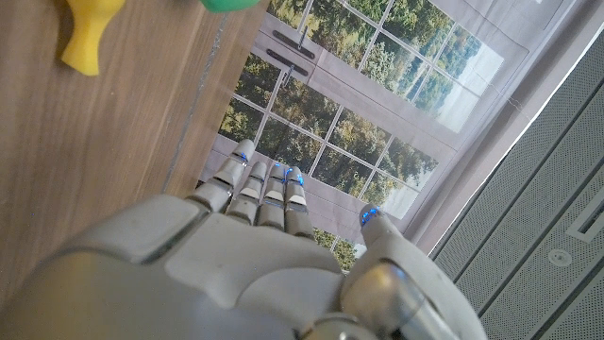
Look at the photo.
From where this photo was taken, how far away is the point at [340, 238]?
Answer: 78.9 cm
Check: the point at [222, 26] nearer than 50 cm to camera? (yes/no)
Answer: Yes
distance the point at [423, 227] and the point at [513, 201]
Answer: 83.0 cm
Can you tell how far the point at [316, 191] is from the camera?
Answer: 72.0 cm
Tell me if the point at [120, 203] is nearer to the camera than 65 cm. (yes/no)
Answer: Yes
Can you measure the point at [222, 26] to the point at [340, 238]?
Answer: 67.9 cm
